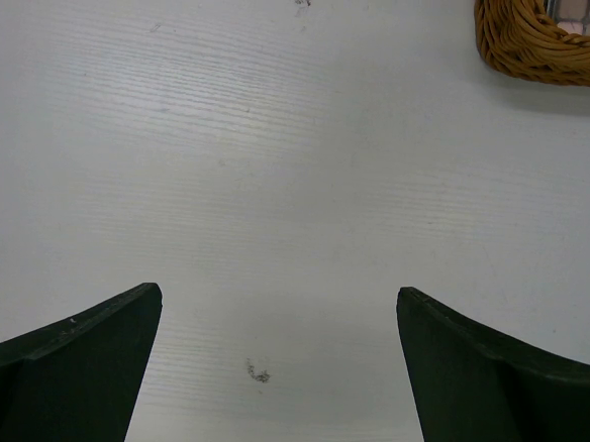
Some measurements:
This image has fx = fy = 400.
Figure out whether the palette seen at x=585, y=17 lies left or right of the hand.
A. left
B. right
B

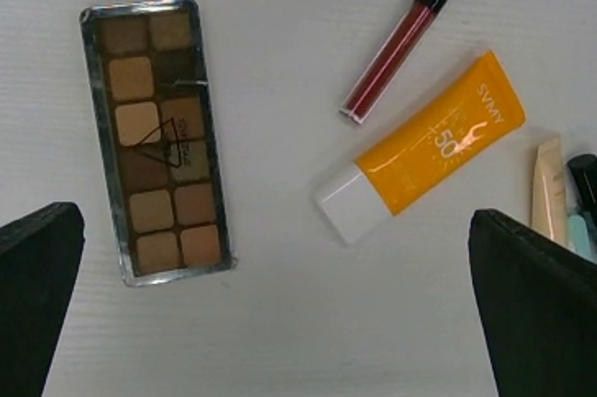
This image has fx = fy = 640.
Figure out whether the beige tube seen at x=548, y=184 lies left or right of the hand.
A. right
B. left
A

